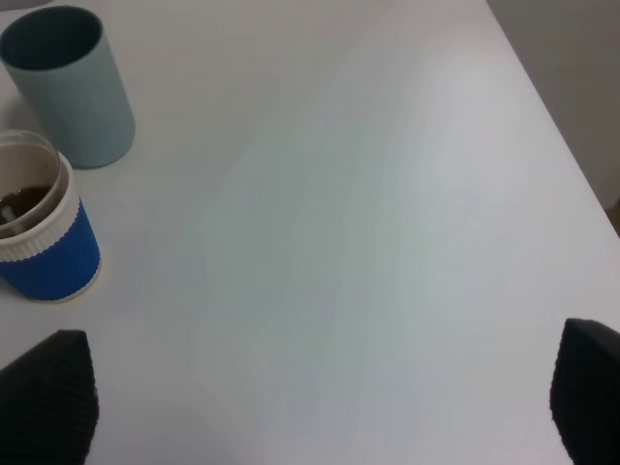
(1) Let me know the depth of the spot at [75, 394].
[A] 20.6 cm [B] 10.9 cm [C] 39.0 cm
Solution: B
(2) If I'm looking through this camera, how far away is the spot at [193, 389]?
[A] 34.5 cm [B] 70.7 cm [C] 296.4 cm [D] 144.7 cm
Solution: A
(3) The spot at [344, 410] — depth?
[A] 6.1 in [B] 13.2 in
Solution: B
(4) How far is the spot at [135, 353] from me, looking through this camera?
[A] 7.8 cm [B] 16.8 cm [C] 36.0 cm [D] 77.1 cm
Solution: C
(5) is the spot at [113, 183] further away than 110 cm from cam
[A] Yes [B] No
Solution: B
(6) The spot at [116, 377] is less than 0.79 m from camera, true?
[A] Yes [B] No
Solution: A
